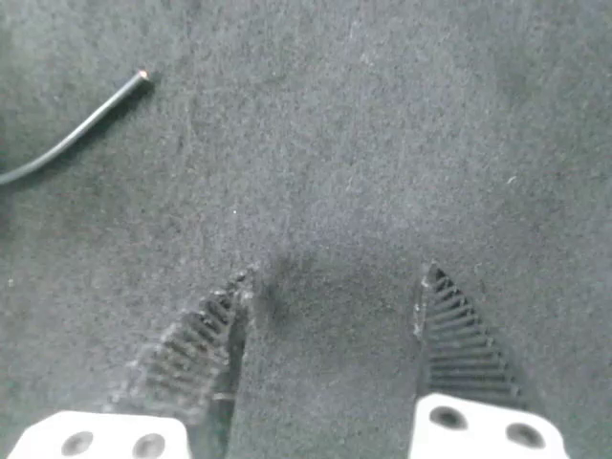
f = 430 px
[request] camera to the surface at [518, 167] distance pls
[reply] 5.2 inches
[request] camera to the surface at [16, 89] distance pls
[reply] 4.8 inches
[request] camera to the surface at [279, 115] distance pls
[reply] 5.0 inches
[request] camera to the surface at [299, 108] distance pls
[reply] 5.0 inches
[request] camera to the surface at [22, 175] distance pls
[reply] 4.9 inches
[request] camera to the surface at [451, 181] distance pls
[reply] 5.2 inches
